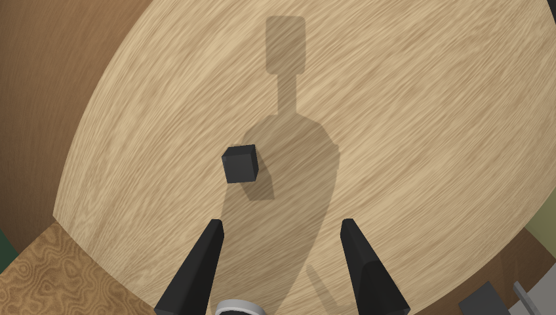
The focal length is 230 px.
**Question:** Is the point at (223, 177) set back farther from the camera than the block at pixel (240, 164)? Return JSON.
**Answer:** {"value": true}

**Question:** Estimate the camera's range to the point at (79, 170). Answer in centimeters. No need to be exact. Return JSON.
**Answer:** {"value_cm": 26}

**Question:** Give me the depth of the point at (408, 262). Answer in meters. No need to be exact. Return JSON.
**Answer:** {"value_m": 0.29}

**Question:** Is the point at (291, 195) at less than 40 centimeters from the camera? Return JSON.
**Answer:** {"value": true}

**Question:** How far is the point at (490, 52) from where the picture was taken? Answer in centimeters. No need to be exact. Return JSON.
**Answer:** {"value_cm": 17}

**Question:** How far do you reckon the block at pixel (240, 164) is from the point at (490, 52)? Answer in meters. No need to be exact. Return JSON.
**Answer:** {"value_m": 0.33}

